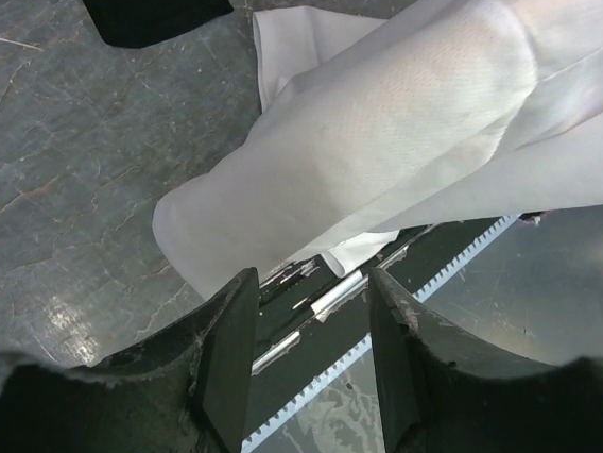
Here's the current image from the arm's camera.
How far from the camera would you say the point at (364, 149) is? Tell me briefly.
=> Around 119 millimeters.
Tell me the distance from the viewpoint to the point at (429, 129). Tell me briefly.
=> The point at (429, 129) sits about 114 millimeters away.
Which is further into the scene, the point at (42, 121) or the point at (355, 261)? Tell me briefly.
=> The point at (355, 261) is deeper.
Can you measure the point at (270, 28) to the point at (429, 129)? Tell me briefly.
=> Around 391 millimeters, point to point.
depth from camera for the point at (243, 359)
Tell me briefly.
=> That's 115 millimeters.
Which is the more distant of the point at (73, 269) and the point at (270, 28)? Tell me briefly.
=> The point at (270, 28), I'd say.
